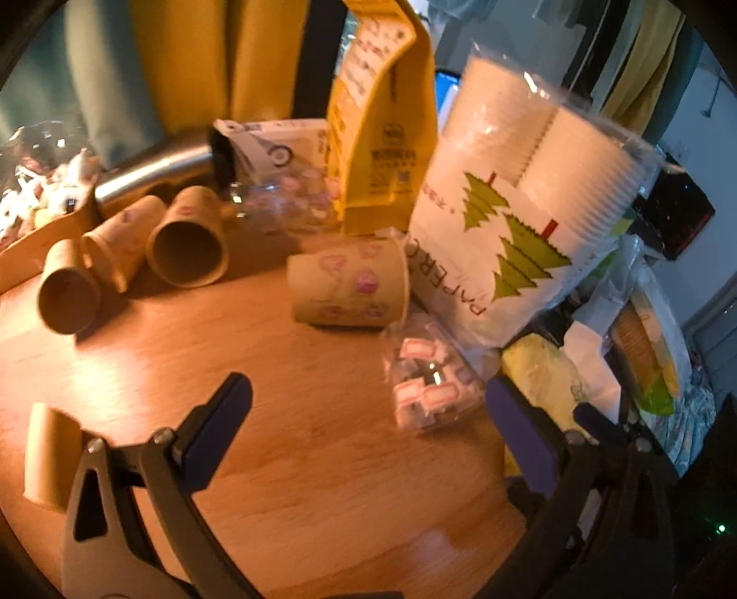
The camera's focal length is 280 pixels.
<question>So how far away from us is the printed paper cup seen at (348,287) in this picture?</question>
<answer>The camera sees the printed paper cup seen at (348,287) at a depth of 19.4 cm.</answer>
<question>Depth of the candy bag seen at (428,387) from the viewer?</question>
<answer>The candy bag seen at (428,387) sits 16.8 cm from the camera.</answer>
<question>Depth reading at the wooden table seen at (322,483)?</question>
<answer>Relative to the camera, the wooden table seen at (322,483) sits at a depth of 16.6 cm.</answer>
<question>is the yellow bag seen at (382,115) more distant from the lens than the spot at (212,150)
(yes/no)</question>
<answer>No</answer>
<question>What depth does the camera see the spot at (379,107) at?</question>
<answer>The depth of the spot at (379,107) is 19.6 cm.</answer>
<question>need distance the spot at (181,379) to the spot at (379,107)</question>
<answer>distance from the spot at (181,379) to the spot at (379,107) is roughly 27.1 cm</answer>
